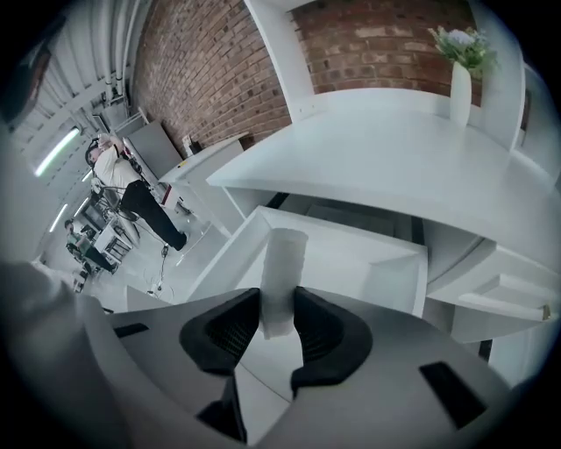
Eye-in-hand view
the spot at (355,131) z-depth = 205 mm
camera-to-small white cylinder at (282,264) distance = 101 mm
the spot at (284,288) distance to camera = 100 mm
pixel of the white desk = (395,158)
